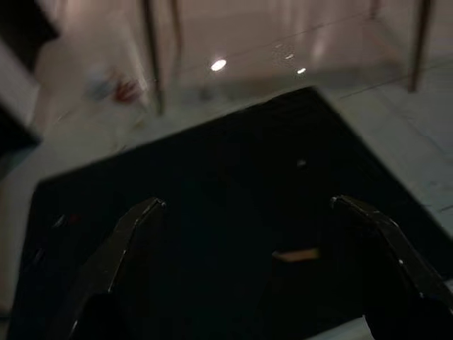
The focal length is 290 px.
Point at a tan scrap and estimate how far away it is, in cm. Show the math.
Pixel: (296, 254)
Edge pixels: (275, 257), (319, 253)
Size in the image = sqrt((319 - 275)^2 + (257 - 253)^2) = 44 px
Physical size: about 12.6 cm
Depth = focal length * physical size / size in the image = 290 * 12.6 / 44 = 83.0 cm
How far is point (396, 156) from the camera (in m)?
0.976
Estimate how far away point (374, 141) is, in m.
1.022
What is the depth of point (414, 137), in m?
1.008
